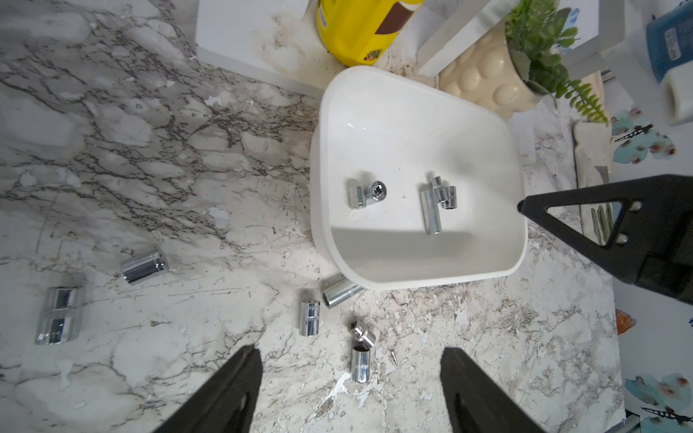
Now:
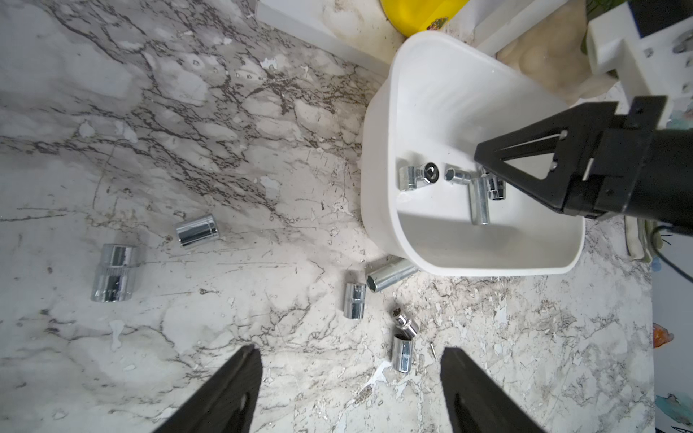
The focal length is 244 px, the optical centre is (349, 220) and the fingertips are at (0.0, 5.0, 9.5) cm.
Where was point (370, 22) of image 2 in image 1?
[311, 56]
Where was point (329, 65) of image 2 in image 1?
[275, 97]
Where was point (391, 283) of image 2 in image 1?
[346, 298]
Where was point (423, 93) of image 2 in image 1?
[364, 118]
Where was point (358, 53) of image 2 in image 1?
[301, 84]
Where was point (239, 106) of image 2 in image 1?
[185, 143]
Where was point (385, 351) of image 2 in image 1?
[345, 363]
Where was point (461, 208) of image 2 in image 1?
[415, 219]
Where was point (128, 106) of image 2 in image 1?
[70, 153]
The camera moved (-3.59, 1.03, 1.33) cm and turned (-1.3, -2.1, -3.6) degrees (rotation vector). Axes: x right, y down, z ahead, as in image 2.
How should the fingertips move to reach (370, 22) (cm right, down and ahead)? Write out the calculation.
Match in image 1: (311, 56)
Lens distortion: small
With the camera's turn undone = (311, 56) rotated by (1.3, 2.1, 3.6) degrees = (330, 47)
Disparity in x = 330 - 370 = -40 px
Pixels from centre = 330 - 349 = -19 px
Depth = (focal length × move right - pixels from centre × move ahead) / disparity = (244 × (-3.59) - (-19) × 1.33) / (-40) = (-875.96 - (-25.27)) / (-40) = -850.69 / (-40) = 21.3 cm
Right of the camera ≈ 1.8 cm
Down from the camera ≈ -16.3 cm
From the fingertips = (right, down, depth) - fingertips = (1.8, -16.3, 21.3) - (0.0, 5.0, 9.5) = (1.8, -21.3, 11.8) cm
Between the fingers? no
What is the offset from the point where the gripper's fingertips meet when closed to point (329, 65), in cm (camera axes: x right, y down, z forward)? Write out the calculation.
Match in image 1: (275, 97)
Lens distortion: small
With the camera's turn undone = (275, 97) rotated by (1.3, 2.1, 3.6) degrees = (292, 87)
Disparity in x = 292 - 329 = -37 px
Pixels from centre = 292 - 349 = -57 px
Depth = (focal length × move right - pixels from centre × move ahead) / disparity = (244 × (-3.59) - (-57) × 1.33) / (-37) = (-875.96 - (-75.81)) / (-37) = -800.15 / (-37) = 21.6 cm
Right of the camera ≈ -1.8 cm
Down from the camera ≈ -12.9 cm
From the fingertips = (right, down, depth) - fingertips = (-1.8, -12.9, 21.6) - (0.0, 5.0, 9.5) = (-1.8, -17.9, 12.1) cm
Between the fingers? no
